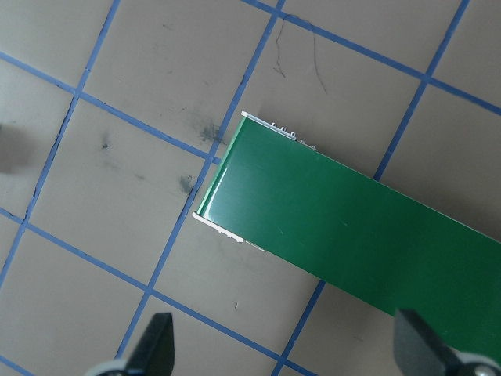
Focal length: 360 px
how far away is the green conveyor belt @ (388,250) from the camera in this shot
47.3cm
